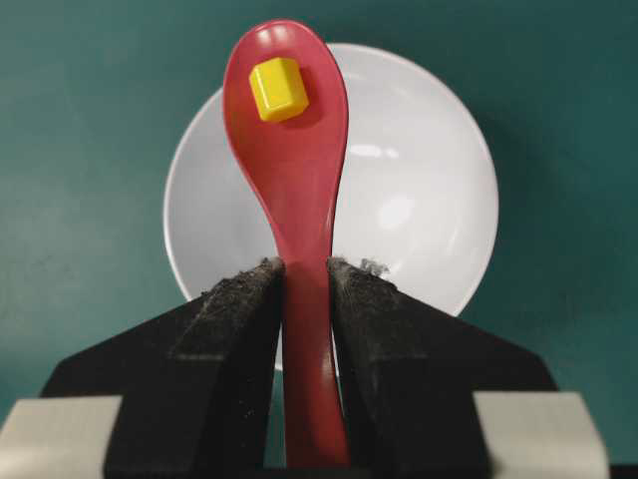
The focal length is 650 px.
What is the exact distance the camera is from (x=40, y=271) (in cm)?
37.6

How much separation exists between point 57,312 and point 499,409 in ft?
1.11

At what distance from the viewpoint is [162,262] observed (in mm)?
366

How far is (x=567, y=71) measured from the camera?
1.142 ft

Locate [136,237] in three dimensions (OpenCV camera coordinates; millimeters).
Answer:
(-102, -7, 370)

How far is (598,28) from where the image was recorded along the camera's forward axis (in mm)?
349

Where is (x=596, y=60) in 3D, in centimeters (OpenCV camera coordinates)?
(15.1, -10.1, 34.7)

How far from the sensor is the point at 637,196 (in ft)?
1.09

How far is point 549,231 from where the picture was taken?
0.34 m

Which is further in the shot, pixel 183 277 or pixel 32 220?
pixel 32 220

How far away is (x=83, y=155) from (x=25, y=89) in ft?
0.19

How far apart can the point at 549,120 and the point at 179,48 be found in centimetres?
21.5

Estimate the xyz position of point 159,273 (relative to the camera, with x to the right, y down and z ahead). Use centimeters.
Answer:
(-8.8, 1.4, 36.5)

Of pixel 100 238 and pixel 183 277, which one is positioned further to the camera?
pixel 100 238

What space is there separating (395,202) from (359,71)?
2.75 inches

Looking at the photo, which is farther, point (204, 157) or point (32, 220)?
point (32, 220)

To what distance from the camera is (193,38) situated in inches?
15.11

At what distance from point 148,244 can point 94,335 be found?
59 millimetres

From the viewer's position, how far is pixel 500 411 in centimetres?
7.9

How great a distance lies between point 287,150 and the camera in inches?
6.92

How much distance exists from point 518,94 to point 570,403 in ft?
0.98
